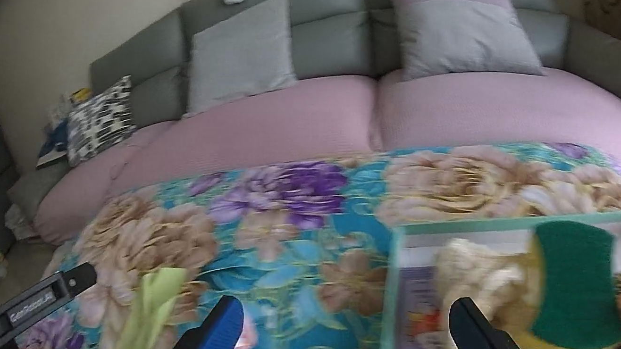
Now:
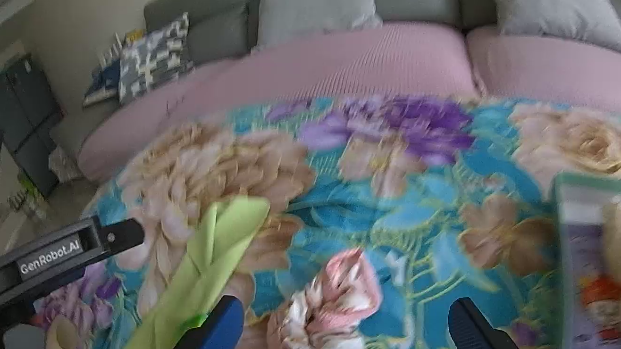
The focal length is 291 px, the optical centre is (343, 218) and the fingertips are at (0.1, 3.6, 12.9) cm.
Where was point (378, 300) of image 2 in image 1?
[254, 339]
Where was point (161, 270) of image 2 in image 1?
[113, 326]
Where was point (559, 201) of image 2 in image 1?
[392, 253]
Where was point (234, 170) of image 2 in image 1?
[162, 243]
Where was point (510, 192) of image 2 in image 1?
[366, 246]
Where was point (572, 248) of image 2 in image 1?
[408, 289]
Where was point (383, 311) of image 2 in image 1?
[259, 348]
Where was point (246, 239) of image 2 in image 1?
[170, 299]
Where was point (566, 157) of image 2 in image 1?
[431, 202]
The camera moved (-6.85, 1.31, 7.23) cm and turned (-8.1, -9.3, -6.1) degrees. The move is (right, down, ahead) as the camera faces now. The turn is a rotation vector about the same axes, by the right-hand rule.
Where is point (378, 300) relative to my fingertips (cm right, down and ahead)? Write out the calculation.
Same point in image 1: (254, 339)
Lens distortion: too large to triangulate
Estimated depth ≈ 16.7 cm
Right of the camera = (x - centre x) · depth / focal length = (378 - 343) · 16.7 / 291 = 2.0 cm
Down from the camera = (y - centre y) · depth / focal length = (300 - 218) · 16.7 / 291 = 4.7 cm
From the fingertips = (right, down, depth) - fingertips = (2.0, 4.7, 16.7) - (0.1, 3.6, 12.9) = (1.9, 1.1, 3.8) cm
Would the fingertips close on that exact spot? no
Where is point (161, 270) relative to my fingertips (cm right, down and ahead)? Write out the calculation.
Same point in image 1: (113, 326)
Lens distortion: too large to triangulate
Estimated depth ≈ 24.4 cm
Right of the camera ≈ -18.0 cm
Down from the camera ≈ 5.2 cm
From the fingertips = (right, down, depth) - fingertips = (-18.0, 5.2, 24.4) - (0.1, 3.6, 12.9) = (-18.1, 1.6, 11.5) cm
Would the fingertips close on that exact spot? no
